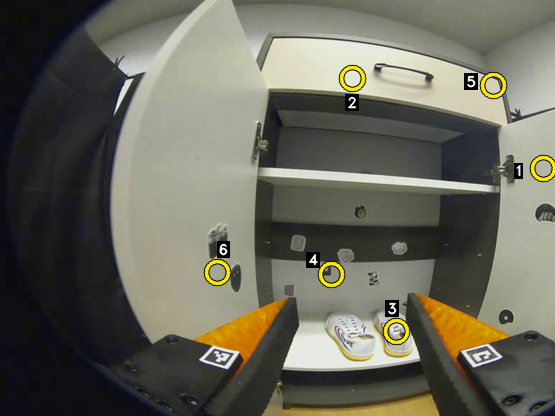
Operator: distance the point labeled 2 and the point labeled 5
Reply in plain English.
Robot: The point labeled 5 lies at a distance from the point labeled 2 of about 15.2 inches.
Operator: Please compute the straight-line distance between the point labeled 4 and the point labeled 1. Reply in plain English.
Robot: Between the point labeled 4 and the point labeled 1, the distance is 24.8 inches.
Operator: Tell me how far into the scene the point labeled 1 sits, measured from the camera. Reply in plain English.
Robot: The image puts the point labeled 1 at a depth of 7.6 inches.
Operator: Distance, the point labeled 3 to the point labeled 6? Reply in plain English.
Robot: The distance of the point labeled 3 from the point labeled 6 is about 18.6 inches.
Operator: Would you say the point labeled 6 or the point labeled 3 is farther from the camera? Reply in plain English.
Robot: Between the point labeled 3 and the point labeled 6, the one that lies farther from the camera is the point labeled 3.
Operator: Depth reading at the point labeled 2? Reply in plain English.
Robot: From the viewpoint of this photo, the point labeled 2 is 13.2 inches away.
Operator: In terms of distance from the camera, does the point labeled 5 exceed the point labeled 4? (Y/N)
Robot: N.
